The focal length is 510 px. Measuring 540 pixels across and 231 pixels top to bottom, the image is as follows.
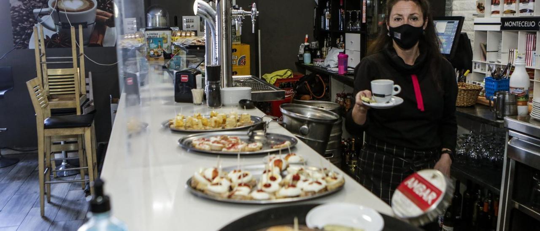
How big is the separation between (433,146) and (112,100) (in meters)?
4.47

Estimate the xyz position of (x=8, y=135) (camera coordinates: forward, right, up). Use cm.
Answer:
(675, -343, -27)

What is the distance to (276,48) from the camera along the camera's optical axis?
704 centimetres

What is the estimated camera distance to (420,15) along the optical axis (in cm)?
225

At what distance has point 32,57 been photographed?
6.62m

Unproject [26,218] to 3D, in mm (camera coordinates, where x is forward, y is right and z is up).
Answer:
(4406, -2083, -880)

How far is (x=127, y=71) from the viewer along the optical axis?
1.05 meters

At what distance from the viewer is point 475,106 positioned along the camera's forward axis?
337 centimetres

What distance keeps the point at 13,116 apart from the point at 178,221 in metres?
6.26

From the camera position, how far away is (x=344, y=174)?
5.56 ft

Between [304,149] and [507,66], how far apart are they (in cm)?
191

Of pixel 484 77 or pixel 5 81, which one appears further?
pixel 5 81

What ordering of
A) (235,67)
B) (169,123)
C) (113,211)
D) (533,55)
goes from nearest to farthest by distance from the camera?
1. (113,211)
2. (169,123)
3. (533,55)
4. (235,67)

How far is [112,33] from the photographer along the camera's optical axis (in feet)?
22.9

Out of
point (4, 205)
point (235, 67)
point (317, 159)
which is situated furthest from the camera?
point (235, 67)

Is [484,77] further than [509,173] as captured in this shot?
Yes

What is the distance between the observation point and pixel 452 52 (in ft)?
12.2

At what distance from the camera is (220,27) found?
127 inches

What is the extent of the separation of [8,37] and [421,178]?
6566mm

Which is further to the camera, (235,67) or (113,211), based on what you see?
(235,67)

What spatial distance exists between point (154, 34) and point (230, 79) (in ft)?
8.67

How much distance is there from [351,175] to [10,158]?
13.7 feet

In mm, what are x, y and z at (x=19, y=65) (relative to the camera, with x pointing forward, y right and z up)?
(6602, -3212, 636)
